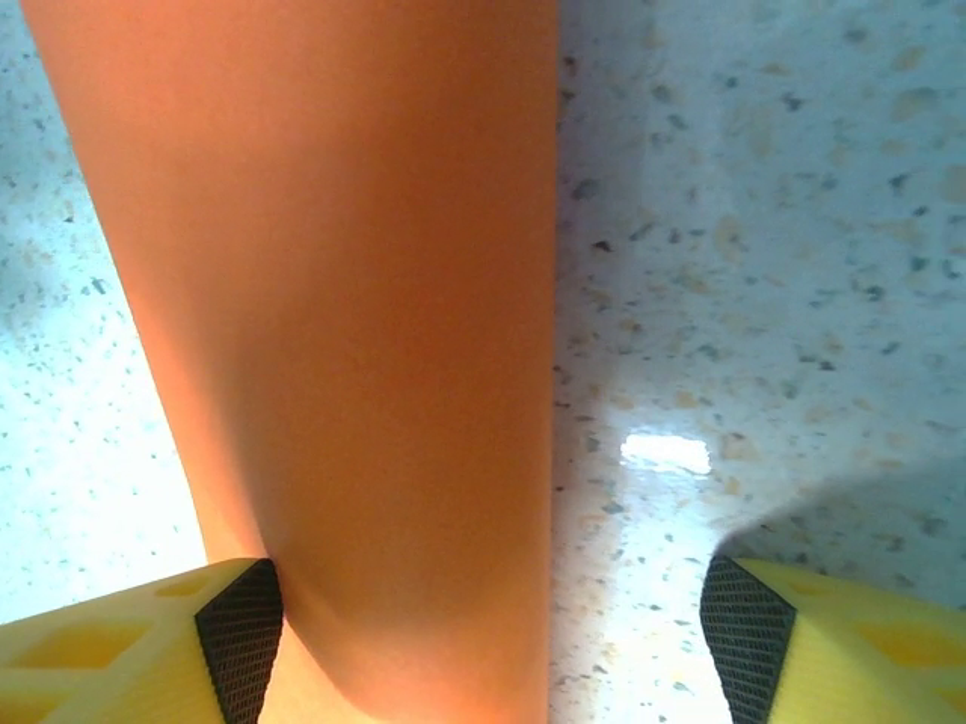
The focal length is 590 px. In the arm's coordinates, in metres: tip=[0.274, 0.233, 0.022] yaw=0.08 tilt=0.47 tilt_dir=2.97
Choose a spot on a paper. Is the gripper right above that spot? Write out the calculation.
Paper: at (347, 332)
Where the gripper would land: (493, 587)
Error right in the picture: about -0.015 m
Error up in the picture: about 0.043 m
Picture right, in the arm's axes = (cos(yaw), sin(yaw)) = (cos(0.08), sin(0.08)) = (0.997, 0.080)
Picture up, in the arm's axes = (-sin(yaw), cos(yaw)) = (-0.080, 0.997)
Move = error right * picture right + error up * picture up = -0.015 * (0.997, 0.080) + 0.043 * (-0.080, 0.997) = (-0.018, 0.042) m
New position = tip + move = (0.274, 0.233) + (-0.018, 0.042) = (0.256, 0.275) m
Distance to move = sqrt((-0.018)^2 + 0.042^2) = 0.046 m
Lined up (within 0.02 m)? 0.046 >= 0.02, so no
